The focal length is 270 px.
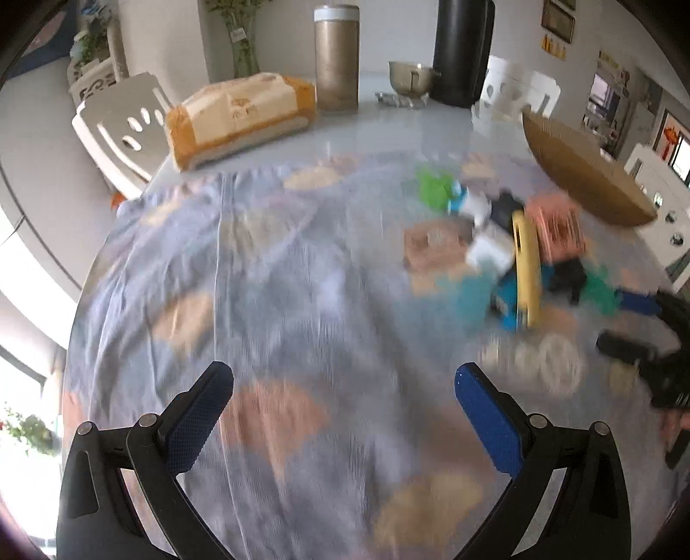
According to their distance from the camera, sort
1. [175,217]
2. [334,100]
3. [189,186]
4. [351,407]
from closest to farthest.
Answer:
[351,407] → [175,217] → [189,186] → [334,100]

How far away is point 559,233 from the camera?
0.14 m

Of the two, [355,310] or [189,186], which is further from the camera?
[189,186]

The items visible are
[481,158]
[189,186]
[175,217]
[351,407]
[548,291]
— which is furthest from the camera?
[481,158]

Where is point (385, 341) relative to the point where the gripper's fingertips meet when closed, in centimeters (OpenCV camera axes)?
(2.4, -0.6, 1.0)

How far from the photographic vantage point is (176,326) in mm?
143

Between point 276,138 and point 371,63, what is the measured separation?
73.5cm

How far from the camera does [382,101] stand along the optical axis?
1.389 feet

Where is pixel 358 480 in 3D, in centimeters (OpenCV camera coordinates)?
(0.7, 8.8, 9.8)

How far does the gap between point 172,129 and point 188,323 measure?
0.23 m

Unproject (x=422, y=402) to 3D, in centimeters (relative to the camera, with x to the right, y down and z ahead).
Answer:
(4.1, 5.8, 12.1)

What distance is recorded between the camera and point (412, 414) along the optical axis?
0.12 metres

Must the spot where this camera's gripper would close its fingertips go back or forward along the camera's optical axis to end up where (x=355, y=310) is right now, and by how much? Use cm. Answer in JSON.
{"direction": "forward", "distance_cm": 2.1}

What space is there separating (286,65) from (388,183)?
796mm

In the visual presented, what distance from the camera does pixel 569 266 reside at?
0.15 metres

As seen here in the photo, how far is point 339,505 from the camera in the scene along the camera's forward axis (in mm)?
90

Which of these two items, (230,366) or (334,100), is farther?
(334,100)

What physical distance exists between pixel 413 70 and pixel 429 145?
0.29 m

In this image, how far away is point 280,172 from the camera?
242 mm

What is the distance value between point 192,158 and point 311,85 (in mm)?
177

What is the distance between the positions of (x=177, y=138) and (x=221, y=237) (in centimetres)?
16.7

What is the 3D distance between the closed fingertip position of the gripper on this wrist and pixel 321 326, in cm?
2.3

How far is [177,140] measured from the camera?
0.23 m

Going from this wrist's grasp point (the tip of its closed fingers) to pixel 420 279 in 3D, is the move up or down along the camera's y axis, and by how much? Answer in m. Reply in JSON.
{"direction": "up", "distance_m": 0.040}

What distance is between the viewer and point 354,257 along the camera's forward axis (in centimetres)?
17.5

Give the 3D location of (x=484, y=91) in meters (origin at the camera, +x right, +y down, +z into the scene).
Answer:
(0.507, -0.698, 0.644)
